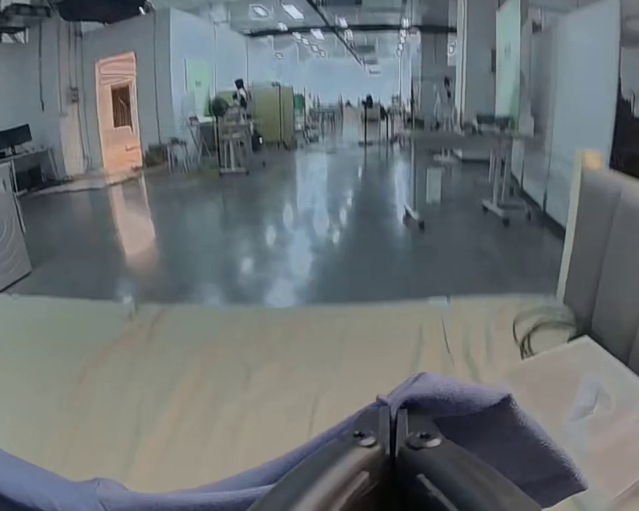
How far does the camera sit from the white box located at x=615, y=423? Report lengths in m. Depth: 0.391 metres.
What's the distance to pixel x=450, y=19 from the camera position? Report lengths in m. I'd say 5.798 metres.
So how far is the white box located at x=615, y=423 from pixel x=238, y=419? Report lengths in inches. Approximately 23.5 inches.
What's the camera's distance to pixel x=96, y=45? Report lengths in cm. 612.8 centimetres from the camera.
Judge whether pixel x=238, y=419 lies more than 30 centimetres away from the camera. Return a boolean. True
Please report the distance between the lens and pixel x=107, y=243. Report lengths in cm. That's 323.2 centimetres.
